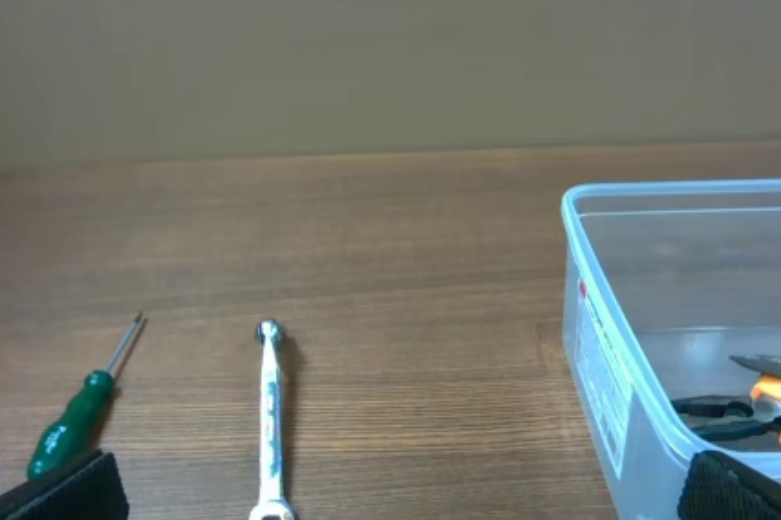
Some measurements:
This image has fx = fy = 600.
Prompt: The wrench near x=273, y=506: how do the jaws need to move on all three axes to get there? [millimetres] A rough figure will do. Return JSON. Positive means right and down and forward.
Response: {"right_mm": -61, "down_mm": 144, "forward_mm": 124}

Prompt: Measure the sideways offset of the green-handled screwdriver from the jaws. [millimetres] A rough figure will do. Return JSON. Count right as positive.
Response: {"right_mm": -172}

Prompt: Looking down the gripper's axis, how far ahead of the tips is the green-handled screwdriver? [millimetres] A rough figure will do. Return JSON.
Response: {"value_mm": 159}

